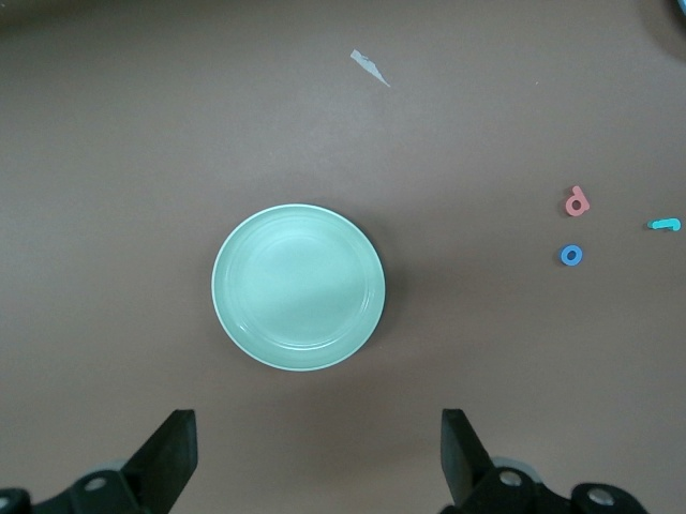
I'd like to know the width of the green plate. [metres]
0.20m
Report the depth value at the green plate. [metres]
0.50m
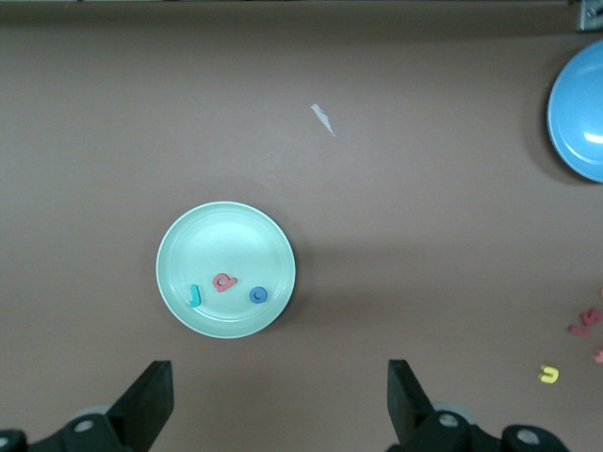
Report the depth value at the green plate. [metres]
0.54m
